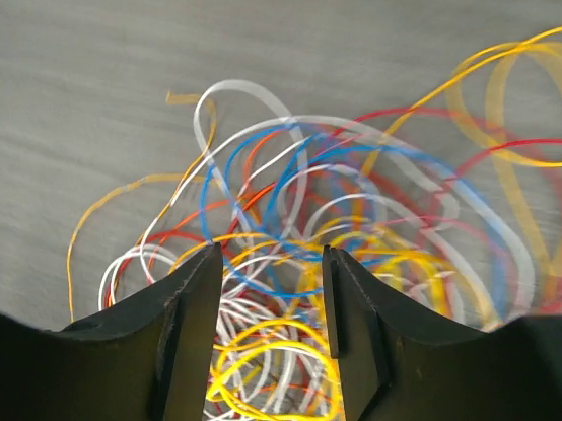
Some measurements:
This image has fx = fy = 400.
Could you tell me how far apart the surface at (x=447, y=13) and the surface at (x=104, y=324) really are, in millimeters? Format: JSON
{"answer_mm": 227}

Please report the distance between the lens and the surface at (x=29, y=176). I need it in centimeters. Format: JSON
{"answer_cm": 28.0}

